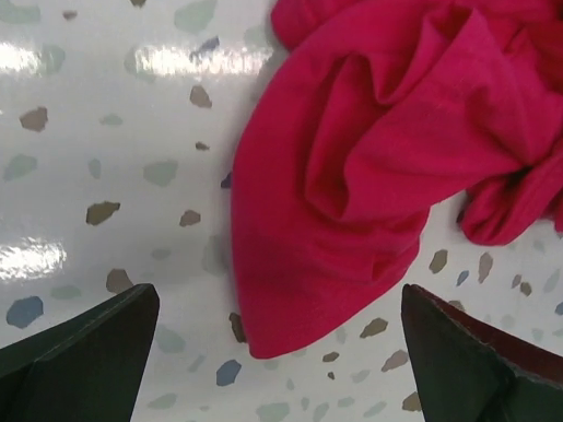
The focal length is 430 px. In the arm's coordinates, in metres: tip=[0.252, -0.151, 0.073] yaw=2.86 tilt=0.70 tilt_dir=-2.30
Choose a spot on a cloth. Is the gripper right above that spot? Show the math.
Cloth: at (441, 75)
Going straight down, the gripper lands at: (244, 253)
Error right in the picture ≈ 0.076 m
Error up in the picture ≈ 0.077 m
Picture right, in the arm's axes = (cos(yaw), sin(yaw)) = (cos(2.86), sin(2.86)) = (-0.961, 0.278)
Picture up, in the arm's axes = (-sin(yaw), cos(yaw)) = (-0.278, -0.961)
Move = error right × picture right + error up × picture up = 0.076 × (-0.961, 0.278) + 0.077 × (-0.278, -0.961) = (-0.094, -0.053) m
Goal = tip + move = (0.252, -0.151) + (-0.094, -0.053) = (0.158, -0.204) m
Length of the move = √((-0.094)² + (-0.053)²) = 0.108 m
Lined up (within 0.02 m)? 0.108 ≥ 0.02, so no
